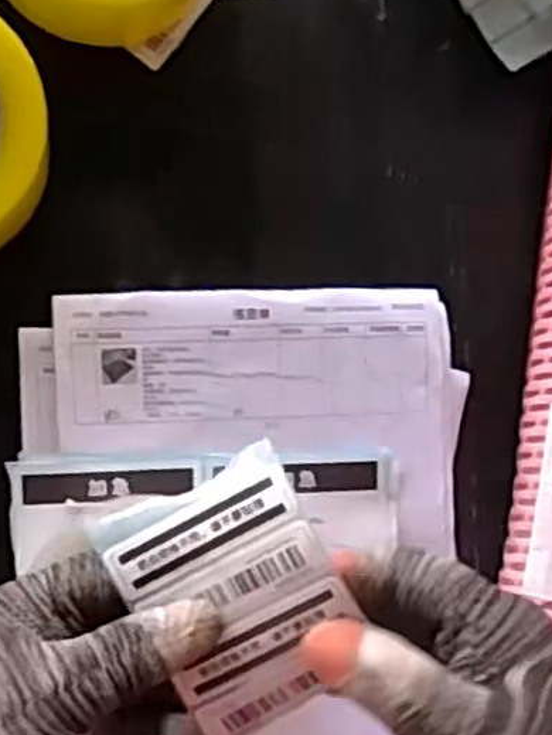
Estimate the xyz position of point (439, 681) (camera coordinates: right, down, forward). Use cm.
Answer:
(5.2, 9.9, 28.3)

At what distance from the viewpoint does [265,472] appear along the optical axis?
1.029 ft

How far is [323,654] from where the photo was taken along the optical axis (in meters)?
0.289

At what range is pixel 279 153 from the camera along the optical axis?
0.532m

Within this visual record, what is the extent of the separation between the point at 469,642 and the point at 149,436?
236 millimetres

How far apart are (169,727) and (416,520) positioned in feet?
0.730

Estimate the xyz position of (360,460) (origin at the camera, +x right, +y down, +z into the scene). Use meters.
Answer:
(0.046, 0.053, 0.511)

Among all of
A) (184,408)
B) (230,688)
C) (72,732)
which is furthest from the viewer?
(184,408)

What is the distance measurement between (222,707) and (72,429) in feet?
0.677

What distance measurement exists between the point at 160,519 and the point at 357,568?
0.234ft

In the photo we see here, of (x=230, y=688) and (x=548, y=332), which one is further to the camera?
(x=548, y=332)

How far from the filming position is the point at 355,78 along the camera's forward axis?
545mm

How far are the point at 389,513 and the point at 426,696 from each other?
0.232m

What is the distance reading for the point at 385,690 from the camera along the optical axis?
280 mm

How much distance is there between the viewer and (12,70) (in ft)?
1.504

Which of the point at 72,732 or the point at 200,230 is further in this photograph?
the point at 200,230

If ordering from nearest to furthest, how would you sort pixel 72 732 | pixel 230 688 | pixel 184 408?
pixel 72 732 < pixel 230 688 < pixel 184 408

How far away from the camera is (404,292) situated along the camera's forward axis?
0.523 meters

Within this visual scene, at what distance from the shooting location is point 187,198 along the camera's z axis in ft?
1.704

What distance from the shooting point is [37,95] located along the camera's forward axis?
0.466 m

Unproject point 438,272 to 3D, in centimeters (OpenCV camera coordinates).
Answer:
(9.0, -5.1, 53.2)

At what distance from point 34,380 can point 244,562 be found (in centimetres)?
21.5

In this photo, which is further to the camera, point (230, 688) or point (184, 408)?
point (184, 408)
